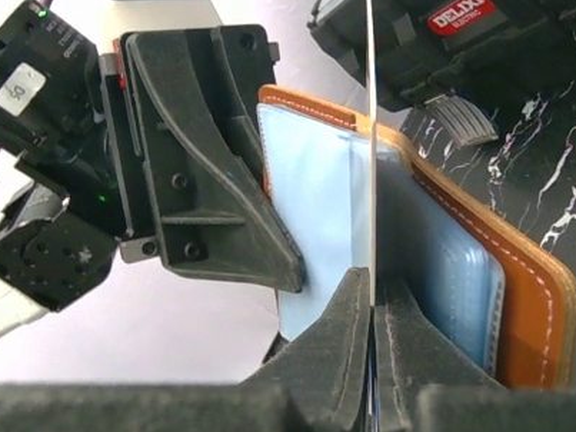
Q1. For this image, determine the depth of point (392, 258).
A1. Approx. 13.6 centimetres.

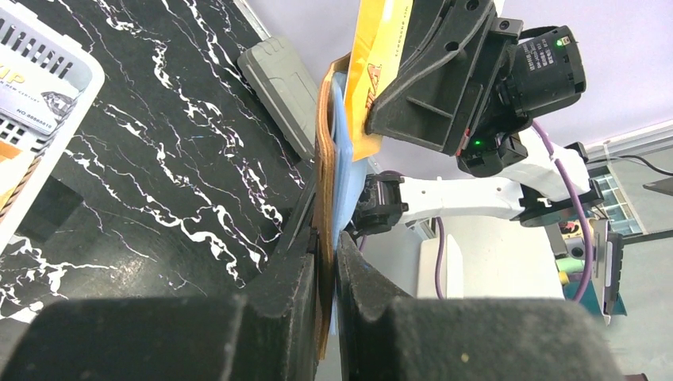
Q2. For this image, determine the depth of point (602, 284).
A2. Approx. 63.6 centimetres.

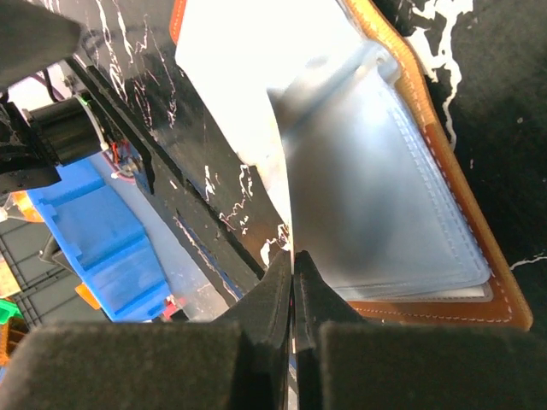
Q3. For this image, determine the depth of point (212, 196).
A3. Approx. 26.9 centimetres.

